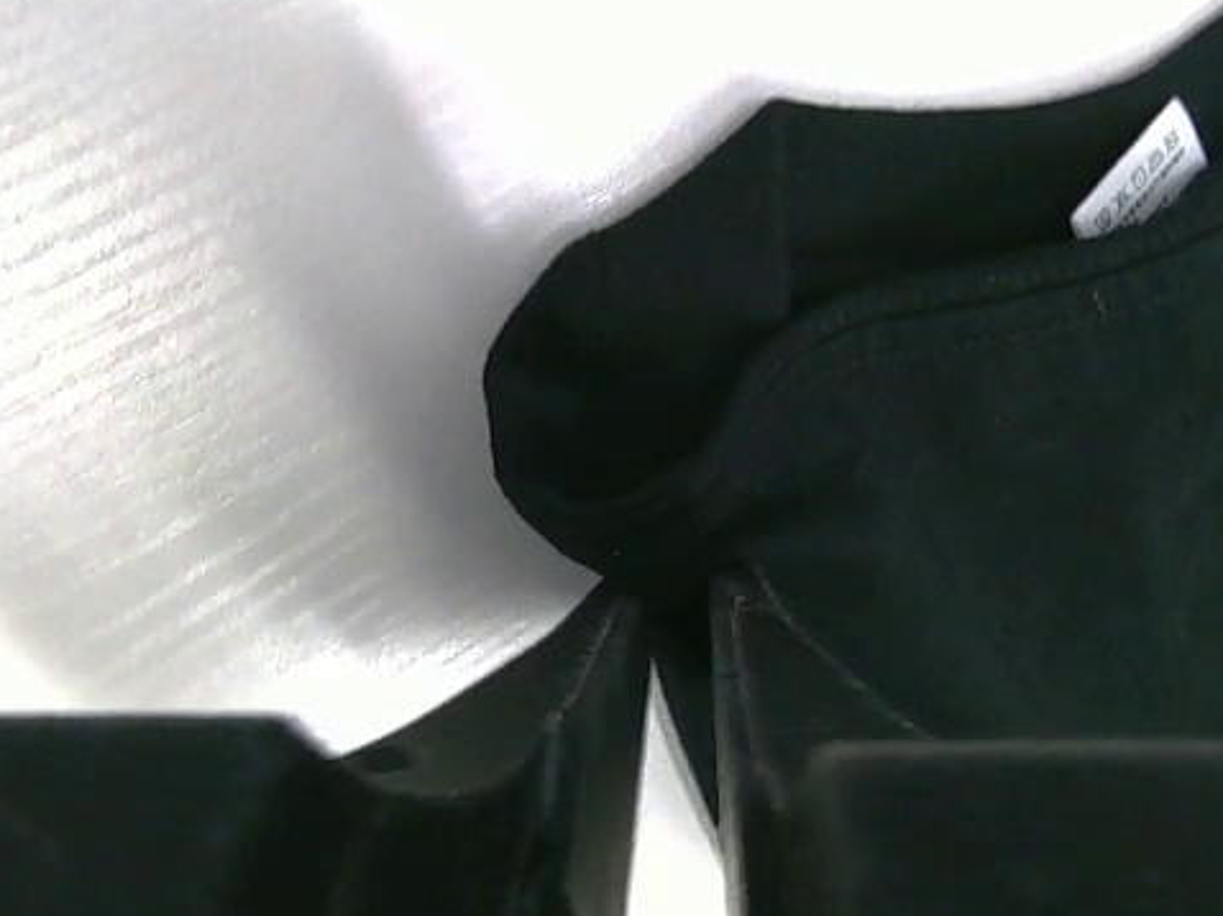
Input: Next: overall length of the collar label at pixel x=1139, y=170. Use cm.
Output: 2.4
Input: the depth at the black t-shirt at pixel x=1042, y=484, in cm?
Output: 16.3
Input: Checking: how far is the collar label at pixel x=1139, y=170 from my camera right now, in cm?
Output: 15.6
